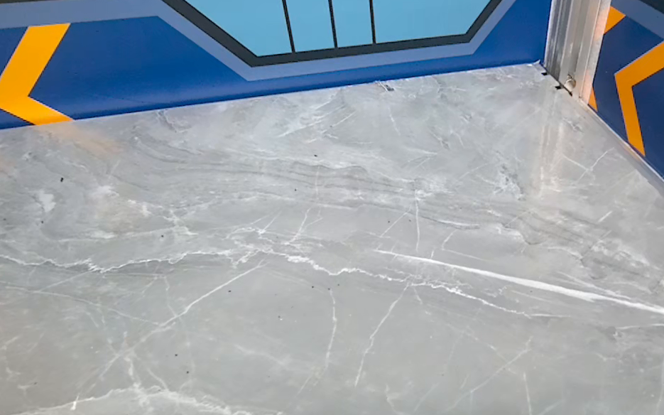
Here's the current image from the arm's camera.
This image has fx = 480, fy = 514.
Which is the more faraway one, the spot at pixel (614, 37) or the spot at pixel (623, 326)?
the spot at pixel (614, 37)
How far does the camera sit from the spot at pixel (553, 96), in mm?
387 millimetres
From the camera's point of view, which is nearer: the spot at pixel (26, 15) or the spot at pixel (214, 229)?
the spot at pixel (214, 229)
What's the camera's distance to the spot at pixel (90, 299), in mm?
284 millimetres
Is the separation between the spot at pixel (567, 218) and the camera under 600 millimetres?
yes
